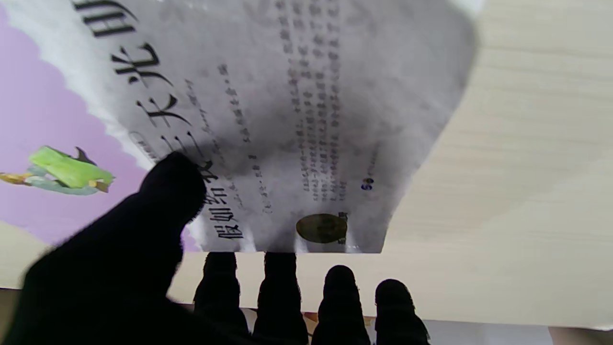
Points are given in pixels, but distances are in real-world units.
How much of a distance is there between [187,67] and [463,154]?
0.401ft

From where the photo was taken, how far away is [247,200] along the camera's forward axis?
119mm

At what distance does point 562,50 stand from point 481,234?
127mm

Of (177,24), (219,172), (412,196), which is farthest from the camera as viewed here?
(412,196)

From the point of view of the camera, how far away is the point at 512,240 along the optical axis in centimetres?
17.9

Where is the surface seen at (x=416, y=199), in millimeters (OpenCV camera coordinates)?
(70, 12, 150)

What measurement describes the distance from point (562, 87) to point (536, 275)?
0.673 ft

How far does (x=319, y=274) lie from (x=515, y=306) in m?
0.230

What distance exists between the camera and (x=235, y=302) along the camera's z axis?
116mm

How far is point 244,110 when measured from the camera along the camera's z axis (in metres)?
0.089

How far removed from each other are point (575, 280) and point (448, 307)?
0.122 m

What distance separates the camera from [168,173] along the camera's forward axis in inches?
3.64

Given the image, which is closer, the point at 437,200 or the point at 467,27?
the point at 467,27

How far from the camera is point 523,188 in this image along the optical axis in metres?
0.138

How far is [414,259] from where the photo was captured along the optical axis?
8.31 inches

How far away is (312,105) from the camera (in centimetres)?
8.8

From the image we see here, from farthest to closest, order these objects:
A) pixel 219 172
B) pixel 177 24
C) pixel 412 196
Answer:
pixel 412 196, pixel 219 172, pixel 177 24

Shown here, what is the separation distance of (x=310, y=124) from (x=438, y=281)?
0.230 m

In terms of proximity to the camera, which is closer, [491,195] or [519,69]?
[519,69]

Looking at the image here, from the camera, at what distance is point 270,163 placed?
0.341 ft

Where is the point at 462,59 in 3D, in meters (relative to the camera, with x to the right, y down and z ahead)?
(0.057, -0.040, 0.088)

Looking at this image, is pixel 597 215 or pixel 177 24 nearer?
pixel 177 24

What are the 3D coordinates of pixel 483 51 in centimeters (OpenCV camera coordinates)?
(6.4, -4.2, 8.7)
